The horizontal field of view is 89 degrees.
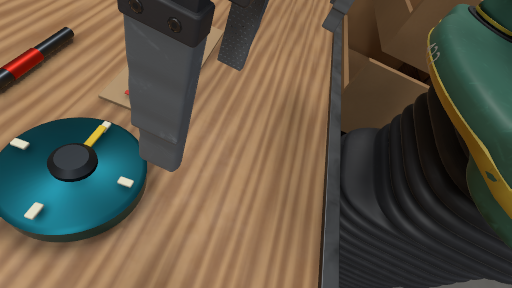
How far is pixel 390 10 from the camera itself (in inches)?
55.32

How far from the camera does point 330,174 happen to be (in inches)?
19.92

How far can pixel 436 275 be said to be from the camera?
24.05 inches

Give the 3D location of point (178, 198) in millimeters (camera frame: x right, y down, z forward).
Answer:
(-116, 81, 390)

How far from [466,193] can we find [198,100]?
48.1 centimetres

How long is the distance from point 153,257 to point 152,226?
4.0 centimetres

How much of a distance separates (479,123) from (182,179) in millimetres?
405

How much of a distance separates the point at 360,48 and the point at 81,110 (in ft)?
7.22

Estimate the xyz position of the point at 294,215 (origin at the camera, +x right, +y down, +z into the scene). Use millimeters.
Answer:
(65, 120, 439)

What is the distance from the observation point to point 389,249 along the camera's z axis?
1.955ft

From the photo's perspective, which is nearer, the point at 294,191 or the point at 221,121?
the point at 294,191

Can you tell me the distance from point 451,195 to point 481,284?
1.74m

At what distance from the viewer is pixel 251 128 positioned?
519 mm

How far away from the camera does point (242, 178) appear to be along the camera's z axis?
44.7 centimetres

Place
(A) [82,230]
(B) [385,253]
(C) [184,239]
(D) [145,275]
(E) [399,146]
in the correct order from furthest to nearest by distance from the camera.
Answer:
(B) [385,253]
(E) [399,146]
(C) [184,239]
(D) [145,275]
(A) [82,230]

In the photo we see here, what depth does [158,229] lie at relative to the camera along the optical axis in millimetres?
357

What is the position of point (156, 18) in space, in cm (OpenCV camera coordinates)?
(-3.1, -3.9, 8.1)

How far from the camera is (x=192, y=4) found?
77 mm

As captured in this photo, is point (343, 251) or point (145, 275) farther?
point (343, 251)

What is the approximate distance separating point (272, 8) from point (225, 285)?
2.661 feet

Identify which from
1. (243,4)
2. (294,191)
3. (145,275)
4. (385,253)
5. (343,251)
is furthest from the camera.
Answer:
(343,251)

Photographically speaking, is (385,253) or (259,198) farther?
(385,253)

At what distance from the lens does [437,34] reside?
44.3cm
